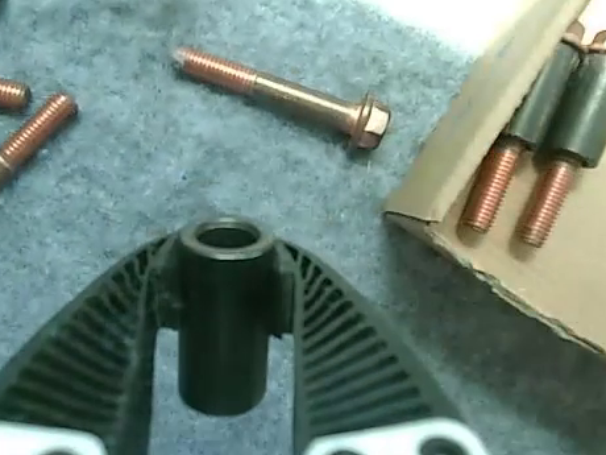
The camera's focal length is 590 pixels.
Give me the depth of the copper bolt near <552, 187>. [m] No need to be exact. Maybe 0.19 meters.
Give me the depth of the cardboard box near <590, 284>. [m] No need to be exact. Maybe 0.20 meters.
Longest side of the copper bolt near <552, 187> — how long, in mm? It comes to about 30 millimeters.
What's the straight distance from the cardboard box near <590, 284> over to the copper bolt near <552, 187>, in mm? Straight line: 37 millimeters.
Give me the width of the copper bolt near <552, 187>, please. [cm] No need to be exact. Probably around 1 centimeter.
